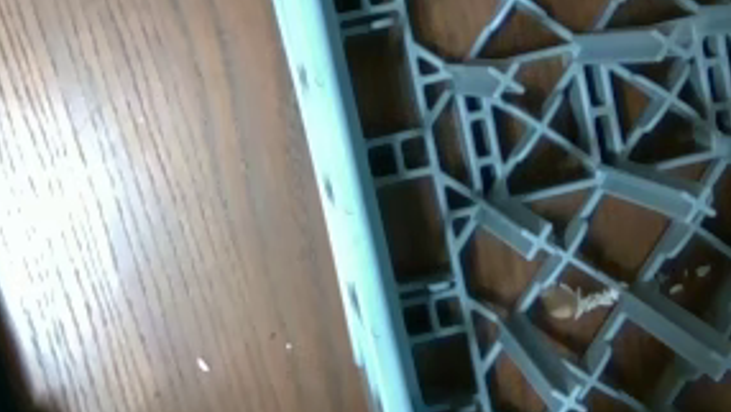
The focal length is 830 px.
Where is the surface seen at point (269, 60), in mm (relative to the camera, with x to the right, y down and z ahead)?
(-40, -61, 342)

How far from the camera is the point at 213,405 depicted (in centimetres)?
36.5

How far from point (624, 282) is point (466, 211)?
0.075 metres

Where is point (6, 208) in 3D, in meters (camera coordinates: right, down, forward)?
(-0.152, 0.001, 0.345)

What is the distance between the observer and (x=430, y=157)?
0.336 meters

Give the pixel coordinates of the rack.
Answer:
(353, 149)

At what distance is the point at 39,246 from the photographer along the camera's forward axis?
1.143 ft

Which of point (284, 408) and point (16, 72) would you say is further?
point (284, 408)

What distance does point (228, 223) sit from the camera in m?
0.352

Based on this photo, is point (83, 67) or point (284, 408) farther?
point (284, 408)

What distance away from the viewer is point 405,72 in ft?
1.098

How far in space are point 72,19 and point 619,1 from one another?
0.224 meters

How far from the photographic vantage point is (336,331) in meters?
0.363

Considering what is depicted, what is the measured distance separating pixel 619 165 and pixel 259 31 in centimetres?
15.7

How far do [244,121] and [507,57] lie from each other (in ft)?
0.366

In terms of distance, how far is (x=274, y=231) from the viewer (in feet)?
1.160

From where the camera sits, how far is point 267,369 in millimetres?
363
